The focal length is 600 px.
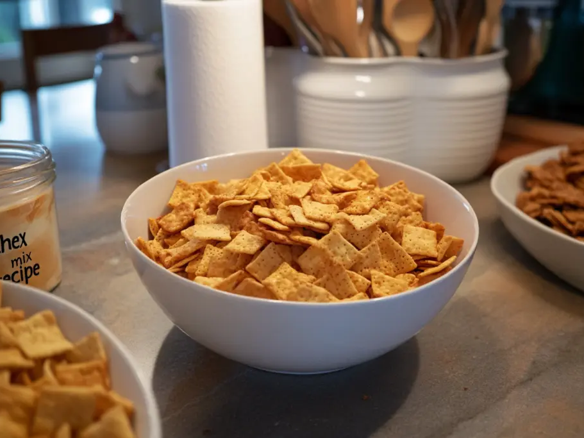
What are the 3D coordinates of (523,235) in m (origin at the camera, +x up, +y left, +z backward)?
(-0.02, -0.32, -0.82)

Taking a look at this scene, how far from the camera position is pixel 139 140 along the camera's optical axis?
1320 millimetres

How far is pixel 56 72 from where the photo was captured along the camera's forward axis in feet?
9.32

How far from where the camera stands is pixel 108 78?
1.25 metres

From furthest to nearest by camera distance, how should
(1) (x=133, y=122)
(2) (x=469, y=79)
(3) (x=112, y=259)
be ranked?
(1) (x=133, y=122) > (2) (x=469, y=79) > (3) (x=112, y=259)

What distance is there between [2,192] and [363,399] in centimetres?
44

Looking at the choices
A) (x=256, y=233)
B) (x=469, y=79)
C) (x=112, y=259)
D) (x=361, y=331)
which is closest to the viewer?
(x=361, y=331)

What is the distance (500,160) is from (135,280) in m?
0.79

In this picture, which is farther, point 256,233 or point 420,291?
point 256,233

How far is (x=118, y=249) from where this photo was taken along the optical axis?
928 mm

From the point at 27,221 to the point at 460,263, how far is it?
18.5 inches

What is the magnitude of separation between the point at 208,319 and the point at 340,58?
66cm

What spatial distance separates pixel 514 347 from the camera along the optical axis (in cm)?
69

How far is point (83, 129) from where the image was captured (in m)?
1.55

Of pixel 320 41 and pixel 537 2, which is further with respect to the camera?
pixel 537 2

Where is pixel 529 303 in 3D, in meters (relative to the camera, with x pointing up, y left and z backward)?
(-0.11, -0.31, -0.78)

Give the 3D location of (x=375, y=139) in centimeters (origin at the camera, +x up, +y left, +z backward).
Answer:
(14, -15, -106)

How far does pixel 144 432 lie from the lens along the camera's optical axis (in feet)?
1.31

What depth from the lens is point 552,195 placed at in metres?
0.86

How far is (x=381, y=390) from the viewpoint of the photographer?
0.61m

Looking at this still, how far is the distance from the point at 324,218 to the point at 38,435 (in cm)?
34

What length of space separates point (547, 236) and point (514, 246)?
0.57 feet

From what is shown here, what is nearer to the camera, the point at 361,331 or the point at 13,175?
the point at 361,331
